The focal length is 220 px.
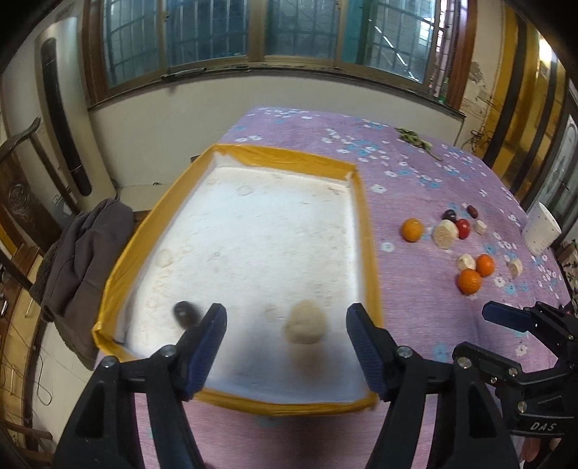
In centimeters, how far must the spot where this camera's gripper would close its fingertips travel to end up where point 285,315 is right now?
6.8

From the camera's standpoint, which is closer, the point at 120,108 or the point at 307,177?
the point at 307,177

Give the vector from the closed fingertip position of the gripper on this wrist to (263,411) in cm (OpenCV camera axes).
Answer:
(-1.3, 6.8, -1.8)

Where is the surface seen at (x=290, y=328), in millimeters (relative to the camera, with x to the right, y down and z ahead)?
(4, 59, 156)

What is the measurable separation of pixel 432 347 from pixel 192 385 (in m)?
0.221

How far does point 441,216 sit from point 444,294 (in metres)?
0.161

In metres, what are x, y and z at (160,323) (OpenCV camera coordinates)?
(-0.115, 0.069, 0.172)

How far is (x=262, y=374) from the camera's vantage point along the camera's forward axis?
157 mm

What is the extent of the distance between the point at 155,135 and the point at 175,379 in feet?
5.528

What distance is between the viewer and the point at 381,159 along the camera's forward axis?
41.8 centimetres

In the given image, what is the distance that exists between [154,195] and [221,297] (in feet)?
5.558

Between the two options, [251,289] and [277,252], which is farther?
[277,252]

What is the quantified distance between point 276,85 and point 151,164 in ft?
3.650

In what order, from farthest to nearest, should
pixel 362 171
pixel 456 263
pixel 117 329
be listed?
pixel 362 171, pixel 456 263, pixel 117 329

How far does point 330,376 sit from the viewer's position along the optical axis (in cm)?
16.0

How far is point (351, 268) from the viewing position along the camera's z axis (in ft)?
0.763

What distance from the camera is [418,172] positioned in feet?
1.311

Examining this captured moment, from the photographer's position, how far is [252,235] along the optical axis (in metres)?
0.251

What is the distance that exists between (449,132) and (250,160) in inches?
60.05

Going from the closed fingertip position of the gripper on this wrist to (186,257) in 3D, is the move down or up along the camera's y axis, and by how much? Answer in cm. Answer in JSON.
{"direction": "up", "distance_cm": 2.6}

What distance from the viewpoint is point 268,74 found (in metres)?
0.962

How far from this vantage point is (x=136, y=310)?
0.574ft

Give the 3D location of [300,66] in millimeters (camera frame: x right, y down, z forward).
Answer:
(88, -1043, 950)

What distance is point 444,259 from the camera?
24.8 centimetres

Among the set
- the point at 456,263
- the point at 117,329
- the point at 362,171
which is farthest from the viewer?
the point at 362,171

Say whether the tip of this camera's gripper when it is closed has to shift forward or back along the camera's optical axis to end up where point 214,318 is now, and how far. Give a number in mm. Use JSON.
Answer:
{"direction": "back", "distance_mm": 33}

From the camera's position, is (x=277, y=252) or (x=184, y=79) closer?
(x=277, y=252)
